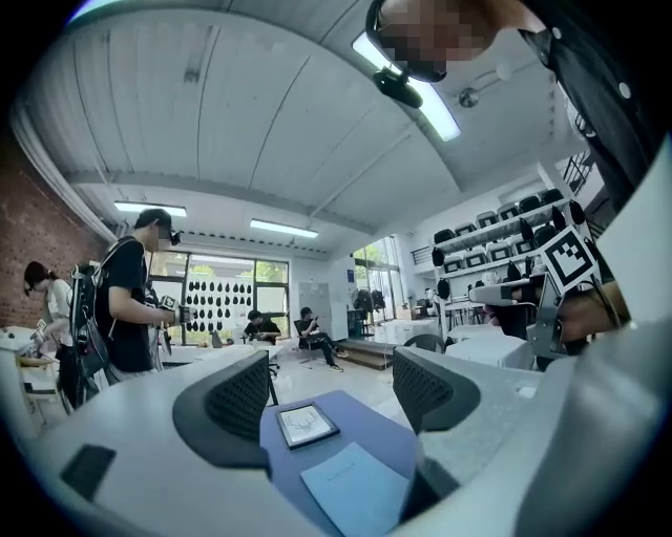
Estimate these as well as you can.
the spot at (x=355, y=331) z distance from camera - 181.6 in.
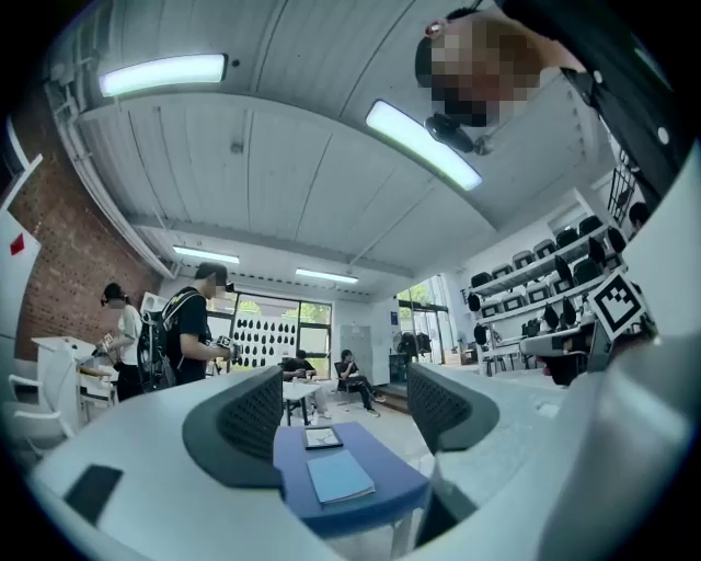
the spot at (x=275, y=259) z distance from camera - 123.9 in.
